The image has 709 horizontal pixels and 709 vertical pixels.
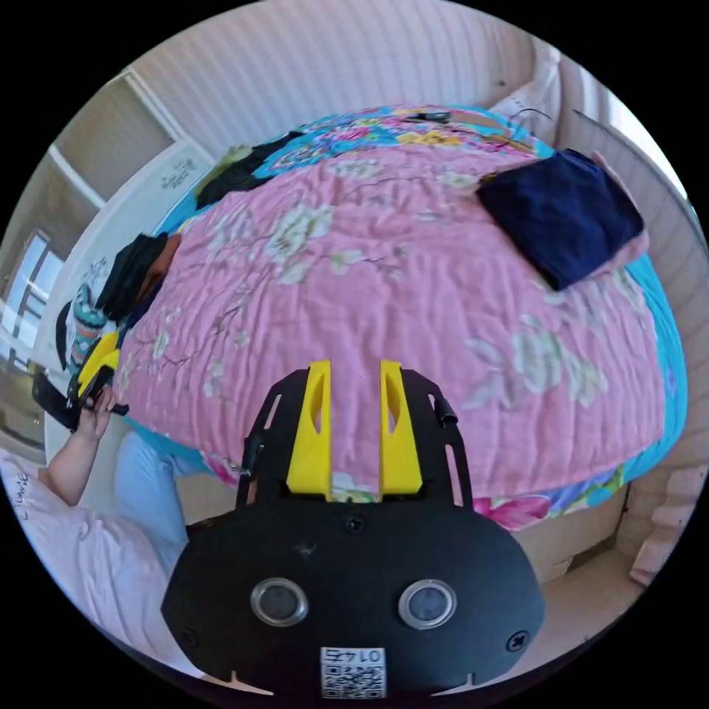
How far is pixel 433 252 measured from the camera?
10.41 inches

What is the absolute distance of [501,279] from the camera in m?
0.229

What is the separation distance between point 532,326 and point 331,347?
260mm

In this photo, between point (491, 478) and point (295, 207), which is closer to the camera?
point (491, 478)

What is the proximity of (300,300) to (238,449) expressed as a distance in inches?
9.14

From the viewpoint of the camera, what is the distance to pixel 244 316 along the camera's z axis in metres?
0.317

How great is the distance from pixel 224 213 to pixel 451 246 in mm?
740

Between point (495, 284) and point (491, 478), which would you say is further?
point (495, 284)

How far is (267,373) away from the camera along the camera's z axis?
10.59 inches

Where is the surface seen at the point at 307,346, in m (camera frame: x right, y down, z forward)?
(-0.063, -0.022, 0.266)

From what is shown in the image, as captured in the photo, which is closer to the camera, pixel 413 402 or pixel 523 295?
pixel 413 402

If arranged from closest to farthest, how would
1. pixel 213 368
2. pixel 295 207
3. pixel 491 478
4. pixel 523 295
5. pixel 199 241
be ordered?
pixel 491 478, pixel 523 295, pixel 213 368, pixel 295 207, pixel 199 241

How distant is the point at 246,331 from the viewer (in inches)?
11.95

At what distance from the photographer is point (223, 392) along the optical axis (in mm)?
281

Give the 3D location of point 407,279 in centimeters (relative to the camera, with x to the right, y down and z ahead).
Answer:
(6.9, -11.2, 26.0)

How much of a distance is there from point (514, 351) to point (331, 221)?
0.377 meters

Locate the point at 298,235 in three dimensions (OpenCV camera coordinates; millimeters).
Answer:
(-115, -251, 358)

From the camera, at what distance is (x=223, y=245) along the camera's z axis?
1.459ft

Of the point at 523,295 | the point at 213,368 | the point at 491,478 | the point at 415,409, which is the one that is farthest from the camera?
the point at 213,368

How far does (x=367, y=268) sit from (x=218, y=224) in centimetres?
60.3

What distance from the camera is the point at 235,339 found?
30.6 cm

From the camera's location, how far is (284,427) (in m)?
0.077

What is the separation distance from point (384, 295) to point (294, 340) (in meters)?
0.134
